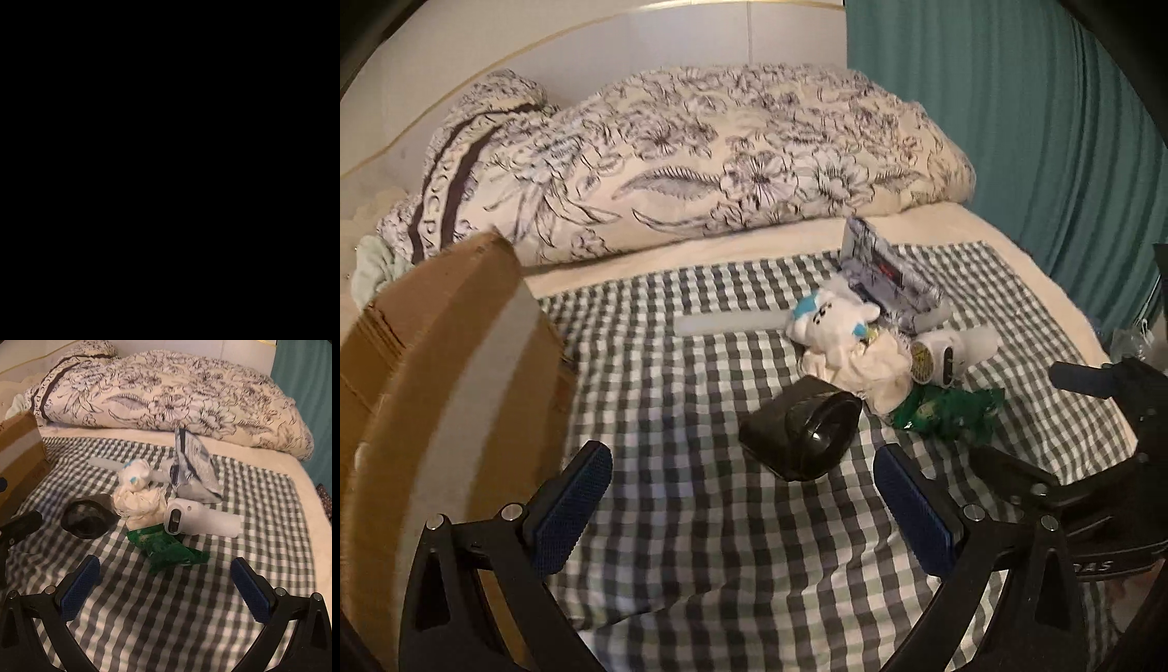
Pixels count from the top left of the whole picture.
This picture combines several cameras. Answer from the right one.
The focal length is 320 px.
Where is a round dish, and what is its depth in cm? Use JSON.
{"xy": [802, 431], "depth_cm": 17.0}
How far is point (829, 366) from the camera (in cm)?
22.9
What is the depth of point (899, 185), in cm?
41.9
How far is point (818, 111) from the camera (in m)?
0.421
